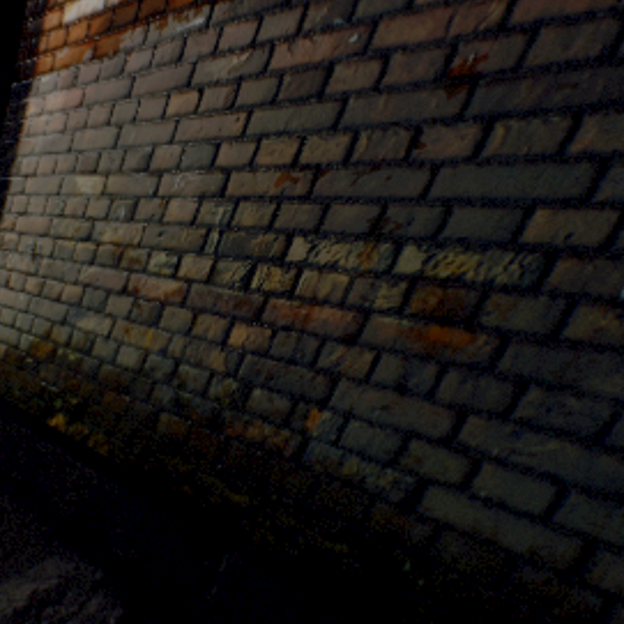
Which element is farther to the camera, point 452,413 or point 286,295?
point 286,295

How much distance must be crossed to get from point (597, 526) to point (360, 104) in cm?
98

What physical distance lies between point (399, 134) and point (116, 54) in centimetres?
131

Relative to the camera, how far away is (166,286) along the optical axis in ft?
7.47

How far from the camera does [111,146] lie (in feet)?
8.18

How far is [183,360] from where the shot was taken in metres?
2.23

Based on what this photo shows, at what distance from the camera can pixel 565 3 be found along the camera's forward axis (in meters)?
1.33

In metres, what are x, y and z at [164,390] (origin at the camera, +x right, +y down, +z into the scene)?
(-0.47, 0.24, 2.30)

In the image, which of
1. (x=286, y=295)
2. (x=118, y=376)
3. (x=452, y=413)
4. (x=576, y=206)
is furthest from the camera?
(x=118, y=376)

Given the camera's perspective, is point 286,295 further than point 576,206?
Yes

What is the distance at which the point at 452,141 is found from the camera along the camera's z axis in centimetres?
152

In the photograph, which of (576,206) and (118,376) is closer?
(576,206)

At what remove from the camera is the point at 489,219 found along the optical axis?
1.47m

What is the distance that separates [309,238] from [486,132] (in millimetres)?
534

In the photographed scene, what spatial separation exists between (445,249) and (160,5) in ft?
4.35

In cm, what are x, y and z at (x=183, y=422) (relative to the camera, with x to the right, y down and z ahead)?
(-40, 32, 224)

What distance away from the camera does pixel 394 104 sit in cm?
161

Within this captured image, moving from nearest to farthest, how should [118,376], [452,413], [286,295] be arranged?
[452,413] → [286,295] → [118,376]

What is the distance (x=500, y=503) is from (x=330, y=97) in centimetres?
97

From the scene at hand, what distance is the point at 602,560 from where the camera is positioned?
4.45ft

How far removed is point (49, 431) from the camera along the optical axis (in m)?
2.79

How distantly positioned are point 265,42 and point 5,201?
1.81 m

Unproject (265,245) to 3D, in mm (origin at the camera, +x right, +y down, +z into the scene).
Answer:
(-129, -184, 1941)
